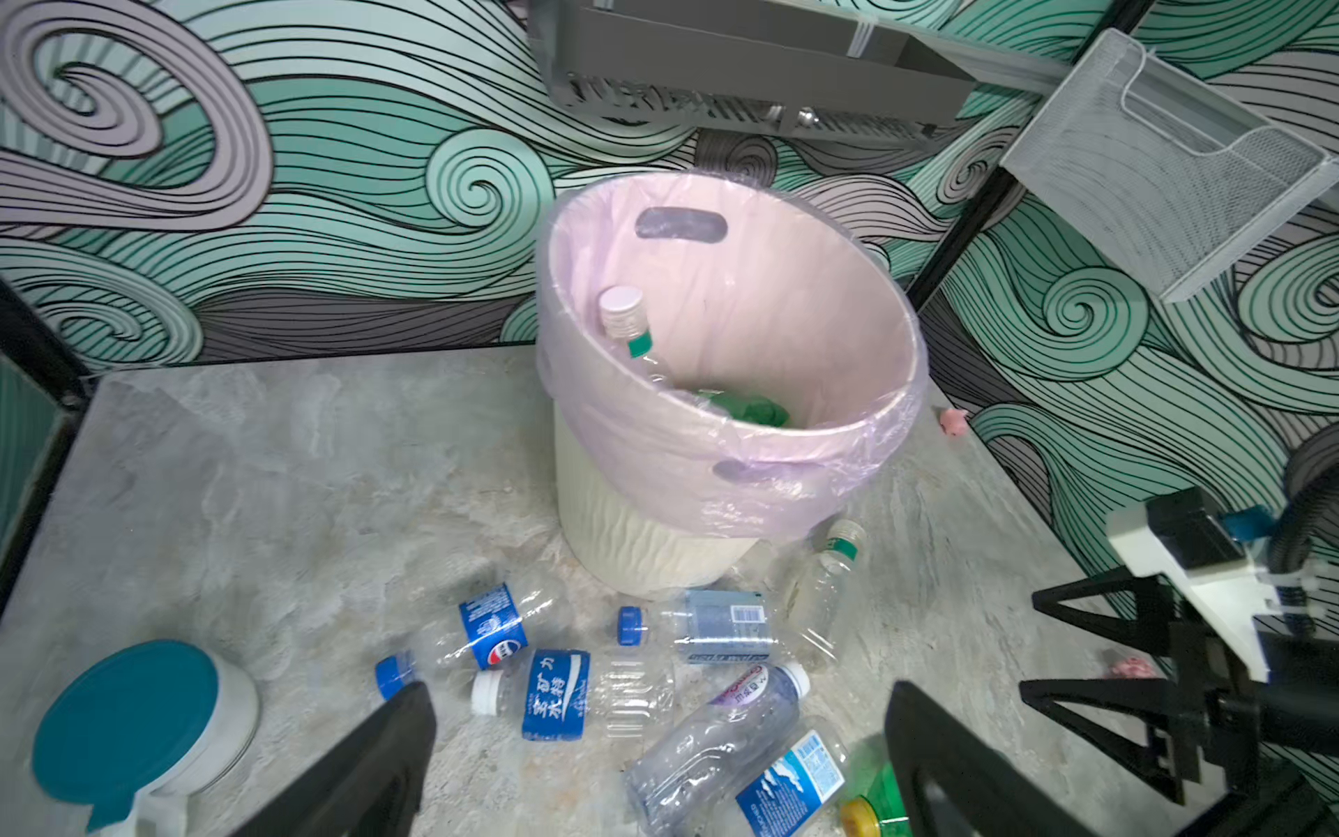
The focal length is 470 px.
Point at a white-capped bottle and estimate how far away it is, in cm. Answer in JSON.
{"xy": [569, 692], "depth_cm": 36.8}
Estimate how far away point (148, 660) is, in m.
0.31
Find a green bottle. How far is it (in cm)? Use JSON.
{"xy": [876, 812], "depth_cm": 38.8}
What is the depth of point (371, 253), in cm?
53.1
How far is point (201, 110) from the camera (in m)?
0.40
